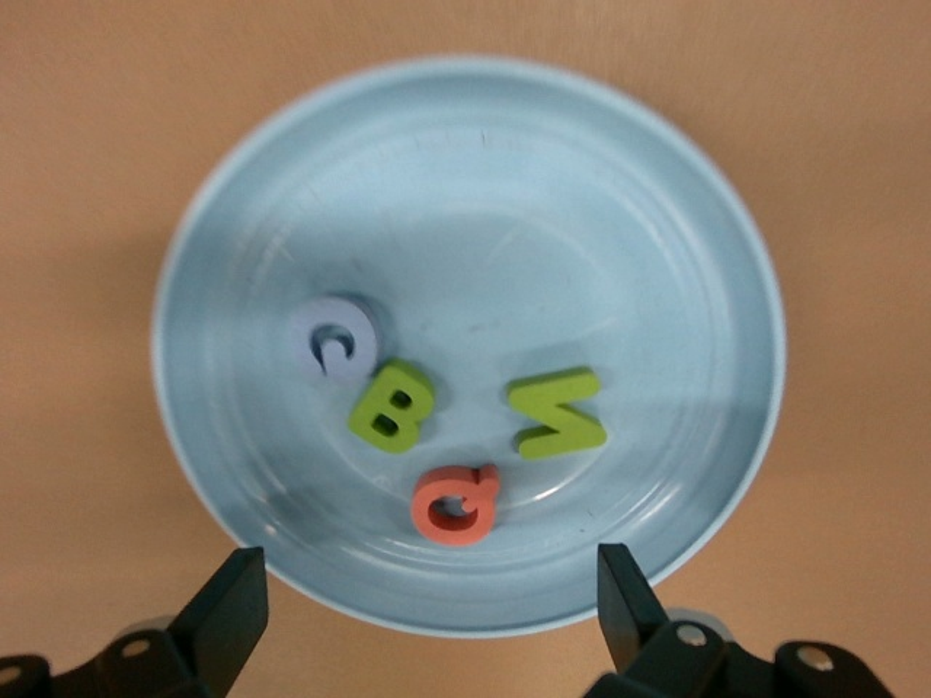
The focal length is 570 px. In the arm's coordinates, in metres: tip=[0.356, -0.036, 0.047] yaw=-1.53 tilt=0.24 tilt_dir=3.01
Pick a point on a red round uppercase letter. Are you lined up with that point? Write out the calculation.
Red round uppercase letter: pixel (454, 480)
Where the gripper would land: (442, 469)
Offset right in the image ≈ 0.005 m
Offset up in the image ≈ -0.003 m
Image right, in the arm's axes = (cos(yaw), sin(yaw)) = (cos(-1.53), sin(-1.53)) = (0.041, -0.999)
Image up, in the arm's axes = (-sin(yaw), cos(yaw)) = (0.999, 0.041)
Move = offset right · image right + offset up · image up = 0.005 · (0.041, -0.999) + (-0.003) · (0.999, 0.041) = (-0.003, -0.005) m
New position = tip + move = (0.356, -0.036) + (-0.003, -0.005) = (0.353, -0.041) m
Distance to move = √((-0.003)² + (-0.005)²) = 0.006 m
Lined up (within 0.02 m)? 0.006 < 0.02, so yes
